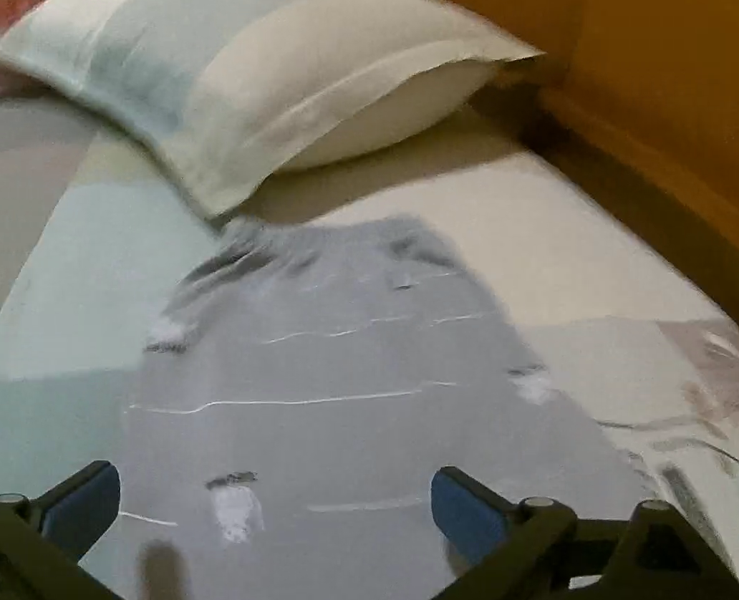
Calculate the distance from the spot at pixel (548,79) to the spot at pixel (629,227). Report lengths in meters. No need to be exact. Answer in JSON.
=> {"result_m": 0.23}
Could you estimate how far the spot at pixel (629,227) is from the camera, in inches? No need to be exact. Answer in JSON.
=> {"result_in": 18}
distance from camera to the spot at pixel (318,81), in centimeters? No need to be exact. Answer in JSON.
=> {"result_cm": 38}
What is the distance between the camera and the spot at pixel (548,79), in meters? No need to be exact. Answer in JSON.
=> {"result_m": 0.57}
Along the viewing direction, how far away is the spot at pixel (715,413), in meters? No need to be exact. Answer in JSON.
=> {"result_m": 0.25}
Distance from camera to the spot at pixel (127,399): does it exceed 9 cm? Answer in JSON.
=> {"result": true}
